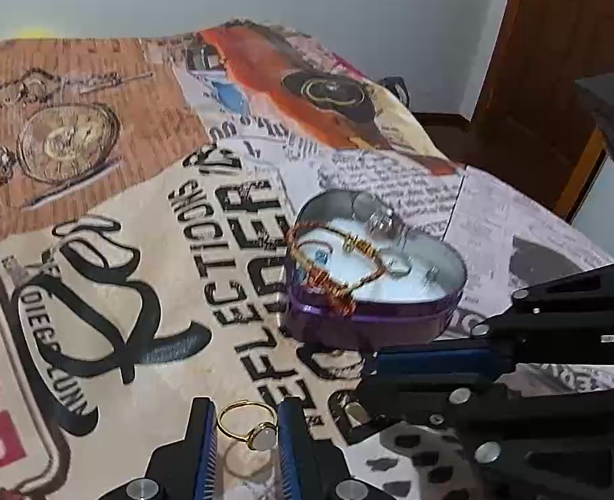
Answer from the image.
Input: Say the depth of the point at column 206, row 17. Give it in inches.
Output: 49
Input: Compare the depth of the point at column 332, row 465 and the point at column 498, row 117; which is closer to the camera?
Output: point at column 332, row 465
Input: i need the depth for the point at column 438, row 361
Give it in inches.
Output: 6
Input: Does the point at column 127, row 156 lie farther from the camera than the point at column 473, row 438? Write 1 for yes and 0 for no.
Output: 1
